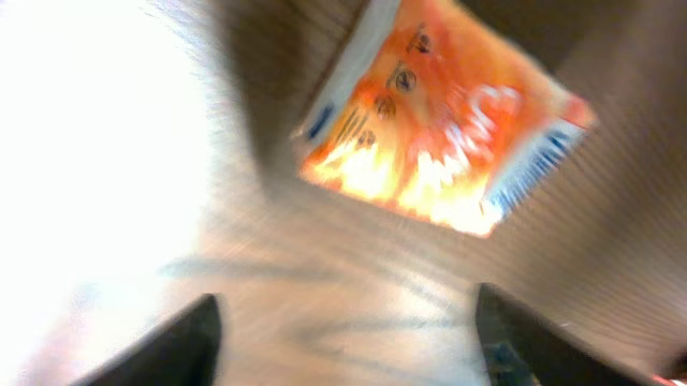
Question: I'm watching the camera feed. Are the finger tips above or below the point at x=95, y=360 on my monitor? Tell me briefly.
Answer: The finger tips appear above the point at x=95, y=360 in the picture.

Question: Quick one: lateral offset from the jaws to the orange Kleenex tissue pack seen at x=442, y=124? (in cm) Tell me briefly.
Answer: Roughly 2.5 centimetres right.

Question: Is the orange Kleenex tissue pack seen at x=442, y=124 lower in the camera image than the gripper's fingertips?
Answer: No.

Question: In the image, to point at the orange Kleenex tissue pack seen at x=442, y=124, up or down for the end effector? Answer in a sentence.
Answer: Shift up, then it points at the orange Kleenex tissue pack seen at x=442, y=124.

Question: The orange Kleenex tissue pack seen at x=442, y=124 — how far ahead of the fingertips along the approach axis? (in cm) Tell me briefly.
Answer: 1.1 centimetres from the fingertips.

